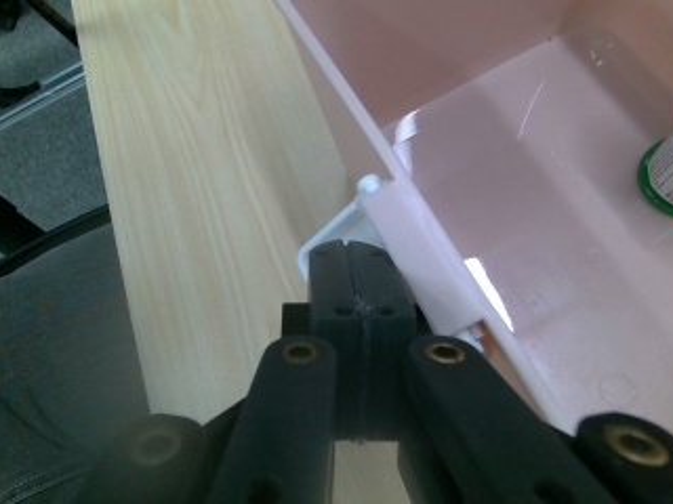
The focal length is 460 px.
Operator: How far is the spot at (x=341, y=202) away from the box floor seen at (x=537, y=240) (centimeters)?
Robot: 9.3 cm.
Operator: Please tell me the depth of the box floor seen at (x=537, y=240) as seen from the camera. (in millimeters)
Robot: 210 mm.
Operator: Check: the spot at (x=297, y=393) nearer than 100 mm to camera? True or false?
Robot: True.
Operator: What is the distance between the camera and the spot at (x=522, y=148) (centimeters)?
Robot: 22.4 cm.
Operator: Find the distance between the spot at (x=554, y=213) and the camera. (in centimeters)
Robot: 21.2 cm.
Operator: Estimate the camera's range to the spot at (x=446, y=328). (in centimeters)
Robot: 8.6 cm.
